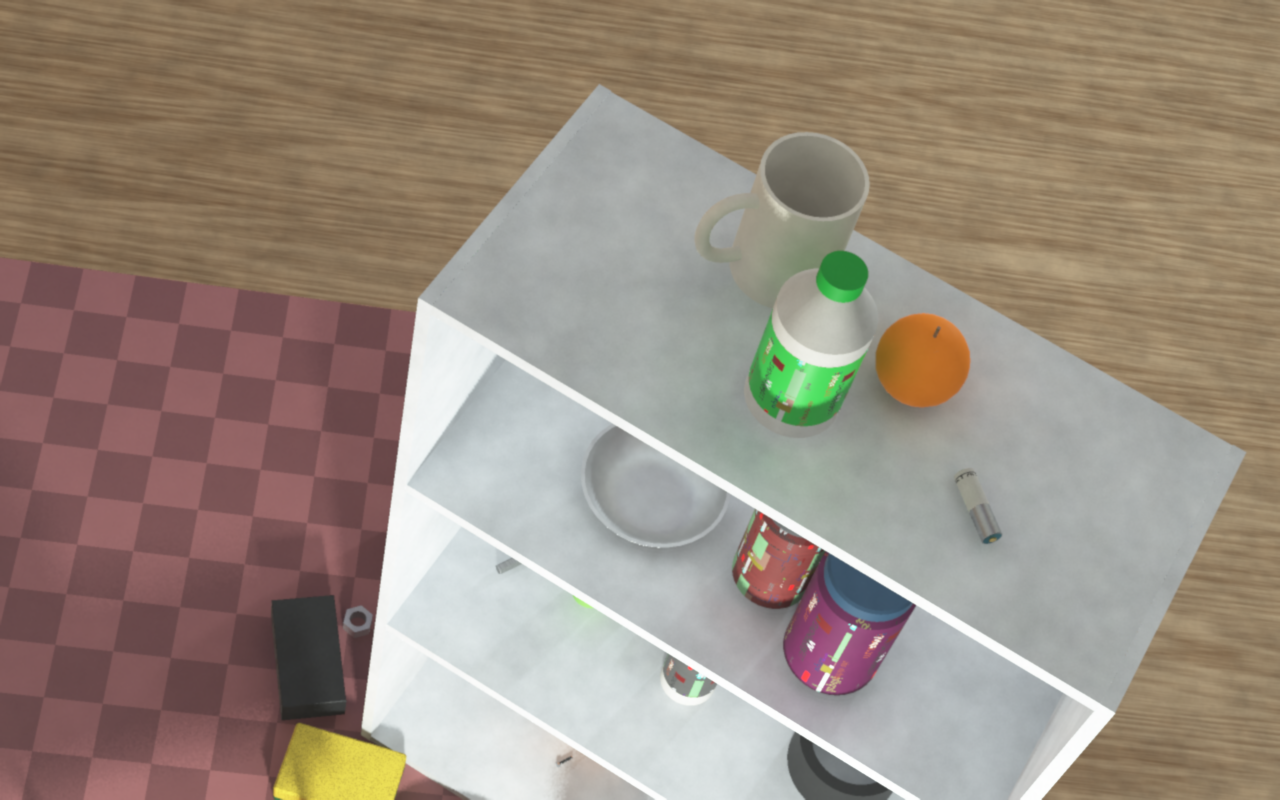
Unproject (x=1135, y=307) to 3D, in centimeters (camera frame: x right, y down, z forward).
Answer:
(80.3, -15.0, 344.6)

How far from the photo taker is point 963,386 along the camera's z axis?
4.740 ft

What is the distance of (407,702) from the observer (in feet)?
6.681

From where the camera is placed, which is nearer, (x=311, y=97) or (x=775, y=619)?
(x=775, y=619)

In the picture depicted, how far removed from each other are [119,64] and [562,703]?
191.6 centimetres

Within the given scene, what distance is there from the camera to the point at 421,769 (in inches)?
78.96

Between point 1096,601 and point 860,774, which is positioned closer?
point 1096,601

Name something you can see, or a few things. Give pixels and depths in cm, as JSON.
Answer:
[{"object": "mug", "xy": [782, 231], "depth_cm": 138.6}, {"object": "bottle", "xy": [812, 347], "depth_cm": 131.5}]

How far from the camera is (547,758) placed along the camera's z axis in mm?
2029

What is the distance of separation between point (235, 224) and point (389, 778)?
4.800 feet

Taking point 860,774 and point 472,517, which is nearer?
point 472,517

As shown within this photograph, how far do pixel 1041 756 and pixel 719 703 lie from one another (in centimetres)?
39.2

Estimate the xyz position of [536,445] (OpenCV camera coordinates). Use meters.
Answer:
(-0.080, 0.035, 1.647)

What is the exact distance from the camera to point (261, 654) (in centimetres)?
204.9

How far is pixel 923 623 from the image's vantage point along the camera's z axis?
5.313 ft

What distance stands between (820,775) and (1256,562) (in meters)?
1.669

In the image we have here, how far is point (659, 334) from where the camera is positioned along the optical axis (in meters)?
1.427

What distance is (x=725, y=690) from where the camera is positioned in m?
1.830
